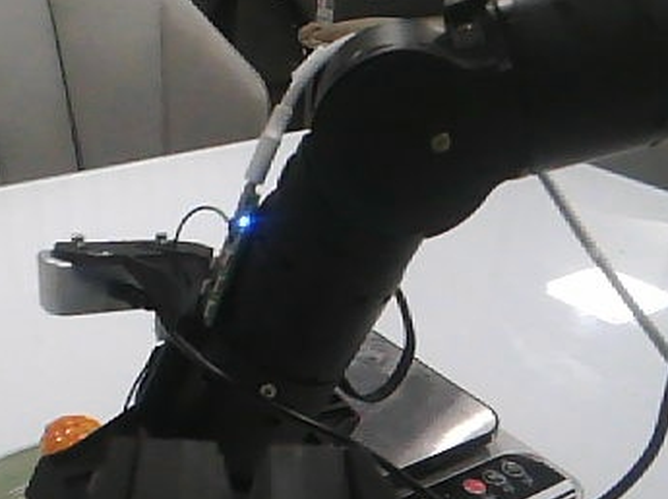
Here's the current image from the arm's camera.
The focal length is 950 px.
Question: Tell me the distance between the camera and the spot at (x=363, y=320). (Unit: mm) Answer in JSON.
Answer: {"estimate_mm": 337}

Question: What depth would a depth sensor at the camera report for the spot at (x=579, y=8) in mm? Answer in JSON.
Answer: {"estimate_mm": 306}

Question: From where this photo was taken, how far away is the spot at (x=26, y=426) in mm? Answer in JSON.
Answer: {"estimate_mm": 564}

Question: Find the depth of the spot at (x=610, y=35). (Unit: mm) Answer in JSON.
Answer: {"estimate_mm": 301}

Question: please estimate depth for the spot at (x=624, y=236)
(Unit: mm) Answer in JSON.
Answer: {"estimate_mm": 893}

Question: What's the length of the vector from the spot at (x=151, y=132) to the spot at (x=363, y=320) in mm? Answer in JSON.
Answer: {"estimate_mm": 1010}

